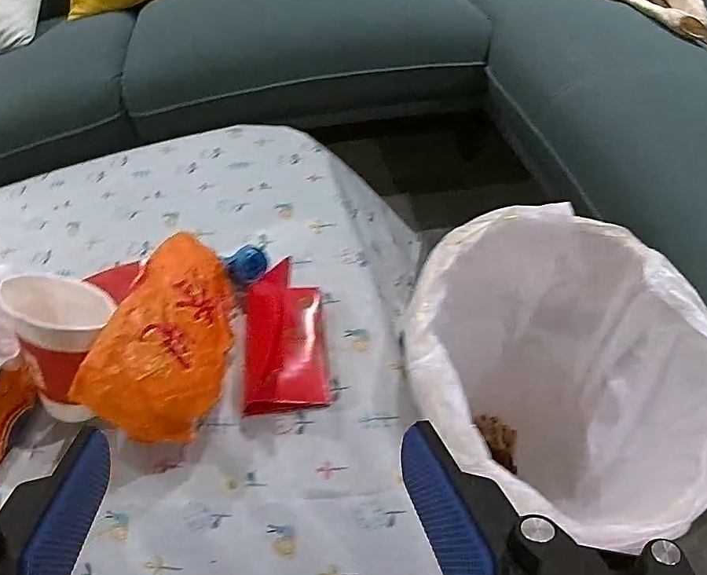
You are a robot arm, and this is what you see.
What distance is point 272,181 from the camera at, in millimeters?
Around 420 millimeters.

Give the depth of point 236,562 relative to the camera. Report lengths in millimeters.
Around 230 millimeters.

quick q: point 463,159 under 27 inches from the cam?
No.

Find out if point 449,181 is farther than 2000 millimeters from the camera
No.

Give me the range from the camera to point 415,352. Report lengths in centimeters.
Around 27.6 centimeters.

